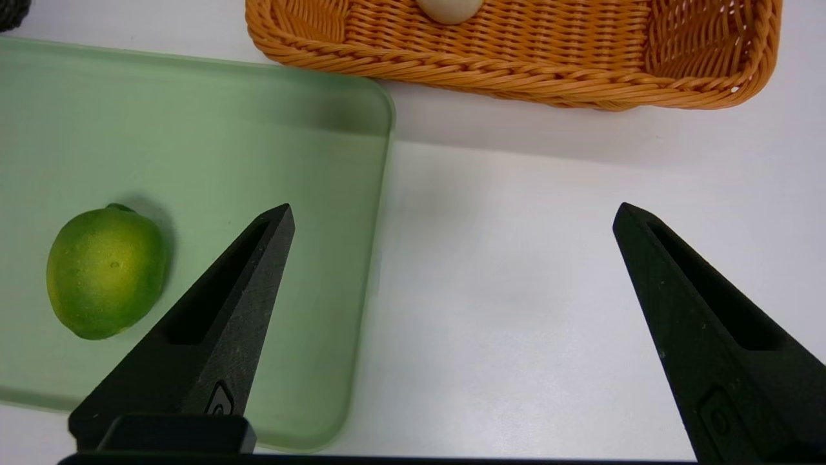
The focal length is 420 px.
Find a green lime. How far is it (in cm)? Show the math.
Position in the image: (106, 270)
Opposite edges: (82, 213), (131, 326)
Size in pixels = √((131 − 82)² + (326 − 213)²) = 123 px
True size ≈ 7.8 cm
Distance = focal length × true size / size in pixels = 420 × 7.8 / 123 = 26.6 cm
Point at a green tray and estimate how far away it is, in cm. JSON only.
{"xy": [258, 128], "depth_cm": 32.2}
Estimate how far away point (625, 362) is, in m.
0.288
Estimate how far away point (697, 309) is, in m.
0.080
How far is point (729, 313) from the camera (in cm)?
8.1
